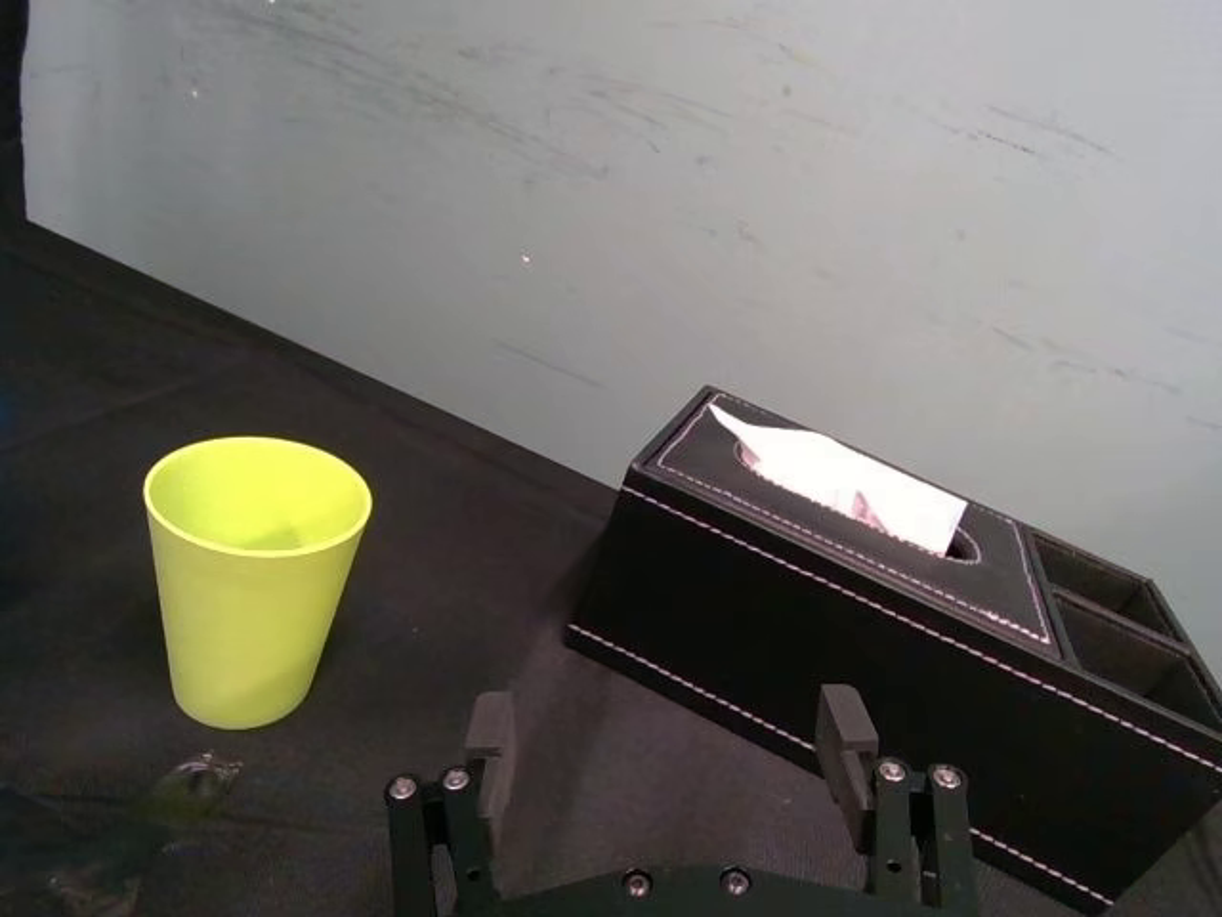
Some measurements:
So how long's the yellow-green cup near (260, 572)?
Answer: That's around 9.5 cm.
How far from the black tissue box near (858, 631) is the yellow-green cup near (260, 572)?
Answer: It's about 20.8 cm.
What's the range from the camera to the black tissue box near (858, 631)?
Answer: About 28.5 cm from the camera.
